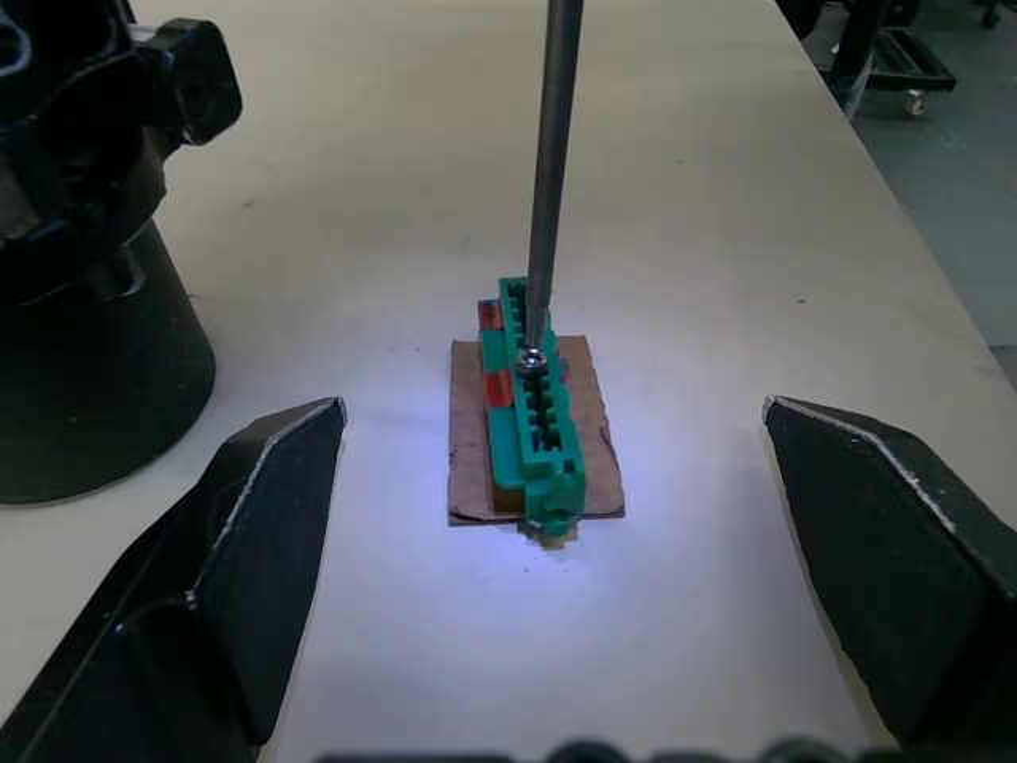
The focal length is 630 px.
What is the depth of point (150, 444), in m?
0.099
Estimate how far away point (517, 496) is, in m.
0.093
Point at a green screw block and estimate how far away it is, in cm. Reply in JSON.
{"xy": [531, 429], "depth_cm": 8.9}
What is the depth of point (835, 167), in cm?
16.7
